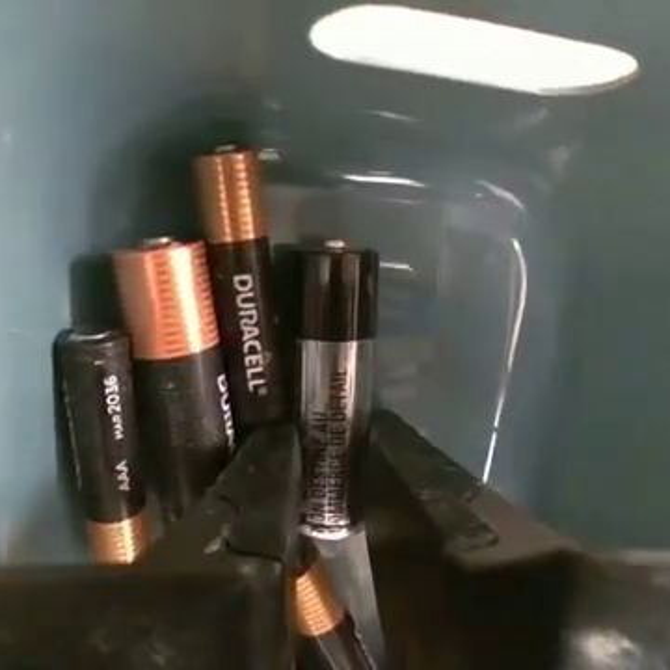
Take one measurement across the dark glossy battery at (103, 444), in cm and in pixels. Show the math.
True size ≈ 1.1 cm
Opposite edges: (73, 448), (137, 441)
Size in pixels = √((137 − 73)² + (448 − 441)²) = 64 px
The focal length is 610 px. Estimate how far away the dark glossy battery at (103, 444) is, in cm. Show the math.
Distance from the camera = focal length × true size ÷ size in pixels = 610 × 1.1 ÷ 64 = 10.5 cm
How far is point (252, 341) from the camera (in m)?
0.103
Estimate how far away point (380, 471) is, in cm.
8.3
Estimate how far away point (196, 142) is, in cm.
10.5
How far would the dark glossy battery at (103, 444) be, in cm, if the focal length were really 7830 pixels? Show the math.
Distance from the camera = focal length × true size ÷ size in pixels = 7830 × 1.1 ÷ 64 = 134.6 cm
